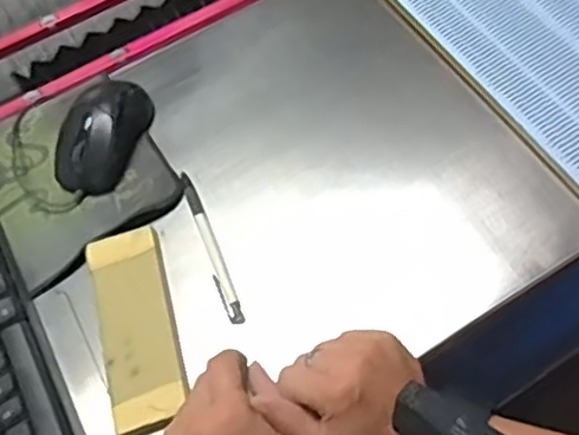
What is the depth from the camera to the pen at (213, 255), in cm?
56.3
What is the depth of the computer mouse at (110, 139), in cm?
61.4
